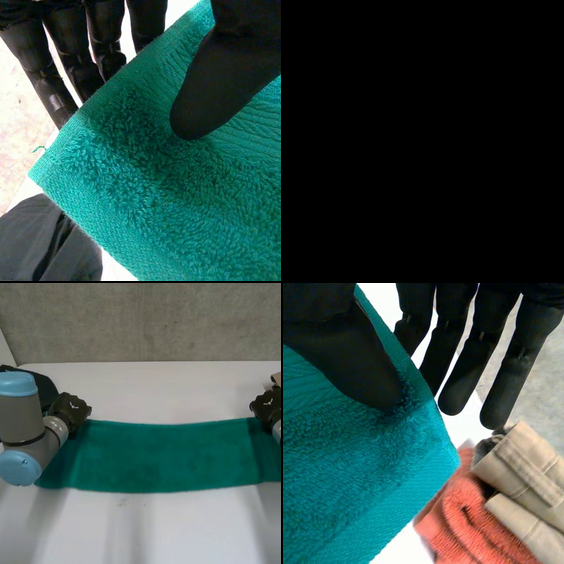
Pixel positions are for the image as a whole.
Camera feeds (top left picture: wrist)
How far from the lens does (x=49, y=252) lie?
22.5 cm

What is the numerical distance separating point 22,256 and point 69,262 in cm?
8.4

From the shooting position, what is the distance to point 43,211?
294 millimetres

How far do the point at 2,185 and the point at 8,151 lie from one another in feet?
0.27

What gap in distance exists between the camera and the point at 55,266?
18.3 centimetres

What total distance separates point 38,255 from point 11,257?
4.8 centimetres

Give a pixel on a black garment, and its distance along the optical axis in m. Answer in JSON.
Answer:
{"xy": [38, 246], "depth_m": 0.237}

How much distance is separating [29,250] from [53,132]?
36.9 cm

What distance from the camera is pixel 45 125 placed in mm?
563

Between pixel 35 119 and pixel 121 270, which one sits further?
pixel 35 119

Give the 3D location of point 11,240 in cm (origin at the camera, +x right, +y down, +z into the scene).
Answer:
(-15.6, 12.2, 27.5)

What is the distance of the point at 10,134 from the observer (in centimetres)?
52.6

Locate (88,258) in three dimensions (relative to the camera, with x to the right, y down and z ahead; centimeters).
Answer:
(-4.8, 10.8, 20.7)

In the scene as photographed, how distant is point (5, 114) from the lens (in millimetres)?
512

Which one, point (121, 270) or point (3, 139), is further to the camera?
point (3, 139)

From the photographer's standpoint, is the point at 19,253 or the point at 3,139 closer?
the point at 19,253

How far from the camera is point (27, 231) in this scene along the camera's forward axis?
10.81 inches

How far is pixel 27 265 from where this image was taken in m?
0.22
